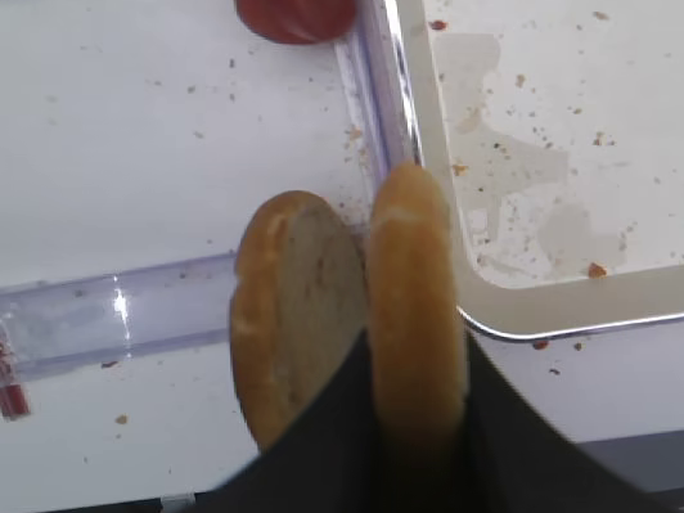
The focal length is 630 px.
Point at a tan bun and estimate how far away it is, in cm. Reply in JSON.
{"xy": [415, 325], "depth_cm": 8.5}
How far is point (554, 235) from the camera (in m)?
0.230
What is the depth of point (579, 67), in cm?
21.4
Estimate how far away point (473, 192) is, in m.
0.227
